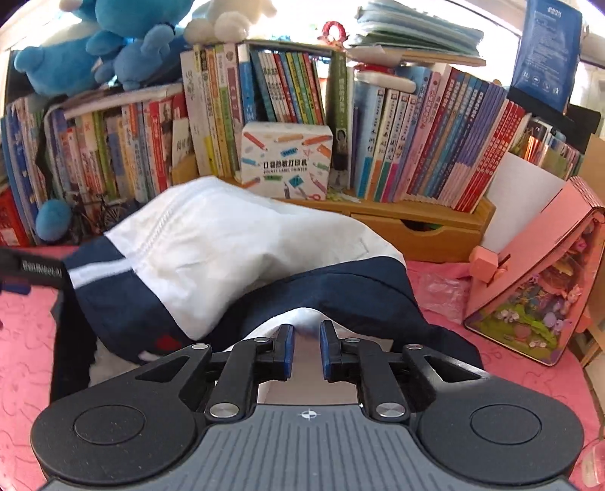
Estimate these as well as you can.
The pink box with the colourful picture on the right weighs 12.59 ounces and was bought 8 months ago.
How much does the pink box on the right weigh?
The pink box weighs 12.59 ounces.
How far off is the surface at x=269, y=184 from the bookshelf at x=416, y=223?
About 22.9 cm.
How far off is the surface at x=430, y=202 from whoever took this picture?
About 43.0 cm.
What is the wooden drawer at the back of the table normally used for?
Storing small items
Does the gap between the lens and the bookshelf at x=416, y=223 exceed 30 cm? Write 1 for yes and 0 for no.
1
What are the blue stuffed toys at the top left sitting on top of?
Books
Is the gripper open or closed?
Open
Camera distance of the surface at x=249, y=350?
Estimated at 8.7 cm.
